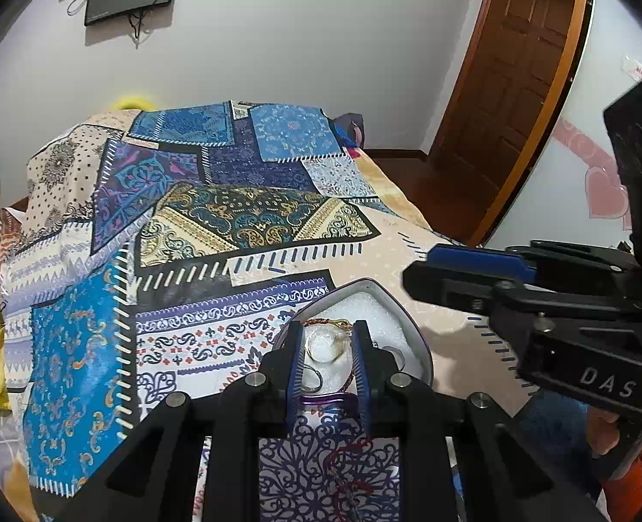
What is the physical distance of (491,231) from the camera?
107.7 centimetres

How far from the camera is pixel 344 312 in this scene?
18.5cm

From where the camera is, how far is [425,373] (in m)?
0.15

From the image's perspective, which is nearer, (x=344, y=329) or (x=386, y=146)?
(x=344, y=329)

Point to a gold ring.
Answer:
(324, 345)

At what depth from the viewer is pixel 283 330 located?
0.625 feet

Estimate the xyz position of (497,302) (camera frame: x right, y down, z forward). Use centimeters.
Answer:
(6.0, 1.4, 7.6)

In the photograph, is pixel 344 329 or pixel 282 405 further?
pixel 344 329

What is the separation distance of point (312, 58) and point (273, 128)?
899 mm

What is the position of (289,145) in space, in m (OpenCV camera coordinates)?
(-0.072, -0.259, 0.558)

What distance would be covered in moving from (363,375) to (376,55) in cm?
169.7

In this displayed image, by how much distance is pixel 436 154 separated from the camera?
187.3cm

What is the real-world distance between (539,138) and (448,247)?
1.08 m

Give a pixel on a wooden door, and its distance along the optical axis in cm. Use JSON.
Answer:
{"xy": [510, 92], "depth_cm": 112.6}

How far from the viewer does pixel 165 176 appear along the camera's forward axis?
0.36 metres

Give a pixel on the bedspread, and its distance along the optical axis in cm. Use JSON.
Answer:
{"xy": [199, 225], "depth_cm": 22.6}

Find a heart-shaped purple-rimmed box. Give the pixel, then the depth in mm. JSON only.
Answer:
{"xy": [409, 329], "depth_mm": 170}

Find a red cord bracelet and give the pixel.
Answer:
(349, 480)

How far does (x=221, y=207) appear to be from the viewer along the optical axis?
0.25 metres

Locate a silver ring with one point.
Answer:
(313, 381)

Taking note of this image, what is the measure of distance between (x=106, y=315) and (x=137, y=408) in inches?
3.21

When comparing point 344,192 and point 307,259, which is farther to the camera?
point 344,192

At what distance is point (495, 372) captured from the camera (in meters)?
0.17
